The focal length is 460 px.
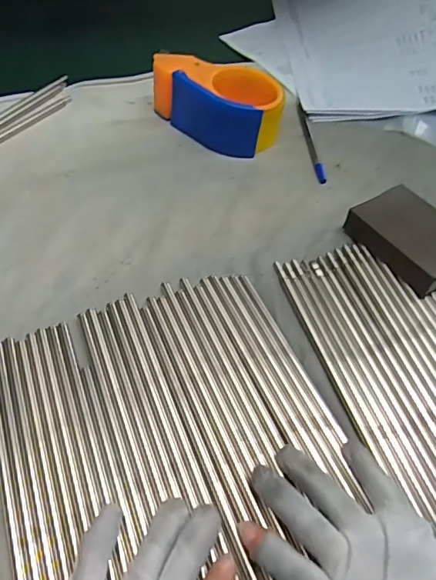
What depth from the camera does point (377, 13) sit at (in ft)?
2.095

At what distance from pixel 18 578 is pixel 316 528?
0.561 ft

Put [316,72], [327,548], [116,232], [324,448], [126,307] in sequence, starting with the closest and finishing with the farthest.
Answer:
[327,548]
[324,448]
[126,307]
[116,232]
[316,72]

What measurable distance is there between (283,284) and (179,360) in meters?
0.113

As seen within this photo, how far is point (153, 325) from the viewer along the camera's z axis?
0.363 m

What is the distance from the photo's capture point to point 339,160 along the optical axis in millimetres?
500

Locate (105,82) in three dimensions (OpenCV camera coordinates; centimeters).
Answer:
(-13.4, -24.8, 55.5)

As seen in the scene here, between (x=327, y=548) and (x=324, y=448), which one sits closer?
(x=327, y=548)

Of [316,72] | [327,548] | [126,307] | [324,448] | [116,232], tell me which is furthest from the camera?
[316,72]

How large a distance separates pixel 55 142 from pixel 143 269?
195mm

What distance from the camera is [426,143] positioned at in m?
0.526

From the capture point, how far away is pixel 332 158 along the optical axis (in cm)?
50.0

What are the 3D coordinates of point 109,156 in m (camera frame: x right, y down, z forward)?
(-0.112, -0.139, 0.482)

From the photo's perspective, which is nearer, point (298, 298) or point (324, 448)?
point (324, 448)

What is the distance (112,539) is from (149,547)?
0.021 metres

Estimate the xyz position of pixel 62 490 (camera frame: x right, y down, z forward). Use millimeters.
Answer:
(-97, 125, 291)

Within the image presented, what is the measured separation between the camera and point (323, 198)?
46.3 centimetres

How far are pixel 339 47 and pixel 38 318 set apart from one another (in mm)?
533

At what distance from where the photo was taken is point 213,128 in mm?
480

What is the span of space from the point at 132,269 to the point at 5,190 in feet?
0.516

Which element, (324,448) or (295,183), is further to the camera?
(295,183)

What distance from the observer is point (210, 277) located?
394 millimetres

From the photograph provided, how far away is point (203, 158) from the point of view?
19.28 inches
